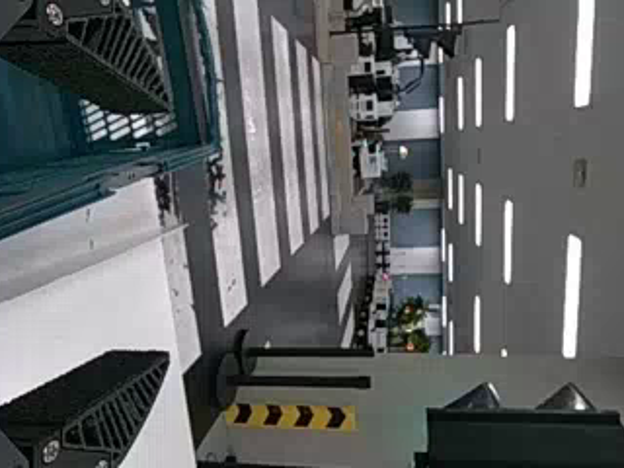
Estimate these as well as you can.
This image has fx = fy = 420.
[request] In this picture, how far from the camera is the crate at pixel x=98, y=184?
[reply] ~0.27 meters
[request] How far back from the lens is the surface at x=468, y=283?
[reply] ~9.09 meters
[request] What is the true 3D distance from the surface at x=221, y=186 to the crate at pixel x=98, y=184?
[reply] ~2.41 meters
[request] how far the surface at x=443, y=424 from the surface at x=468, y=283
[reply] ~8.01 meters
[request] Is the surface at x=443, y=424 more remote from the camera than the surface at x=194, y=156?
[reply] yes
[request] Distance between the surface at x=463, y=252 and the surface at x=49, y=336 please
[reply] ~10.08 meters
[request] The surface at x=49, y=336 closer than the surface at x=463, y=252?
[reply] yes
